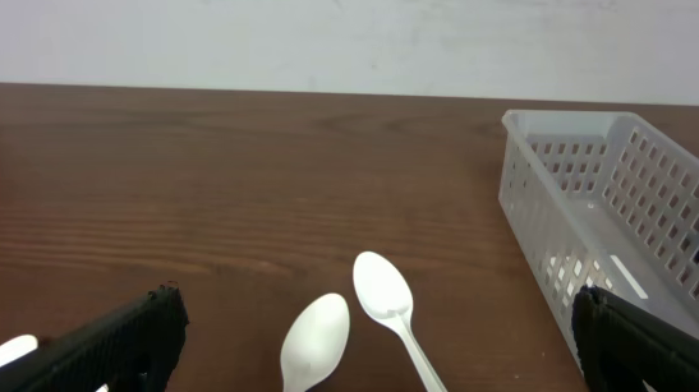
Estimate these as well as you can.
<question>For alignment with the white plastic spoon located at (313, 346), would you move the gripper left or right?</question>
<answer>Left, as far as I can tell.</answer>
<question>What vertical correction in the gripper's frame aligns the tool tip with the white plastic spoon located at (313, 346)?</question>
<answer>It's 0.140 metres down.</answer>
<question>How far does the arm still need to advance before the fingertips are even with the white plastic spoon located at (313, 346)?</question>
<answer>0.107 metres or so.</answer>
